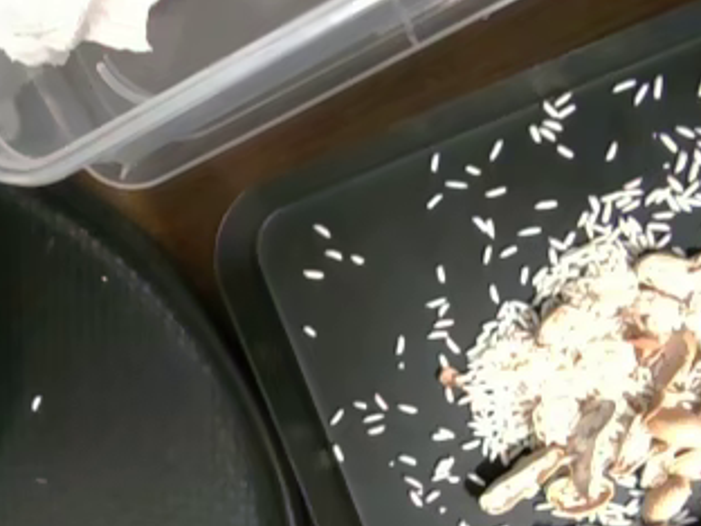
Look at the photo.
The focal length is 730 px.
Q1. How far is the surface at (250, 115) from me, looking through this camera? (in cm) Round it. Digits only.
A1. 25

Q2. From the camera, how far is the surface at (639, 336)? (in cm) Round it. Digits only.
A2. 26

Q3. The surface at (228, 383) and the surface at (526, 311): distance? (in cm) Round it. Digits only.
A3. 10

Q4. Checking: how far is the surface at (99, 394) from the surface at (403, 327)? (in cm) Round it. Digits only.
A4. 11

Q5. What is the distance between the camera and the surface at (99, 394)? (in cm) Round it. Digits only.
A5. 26

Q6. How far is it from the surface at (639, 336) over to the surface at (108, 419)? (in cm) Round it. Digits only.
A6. 18

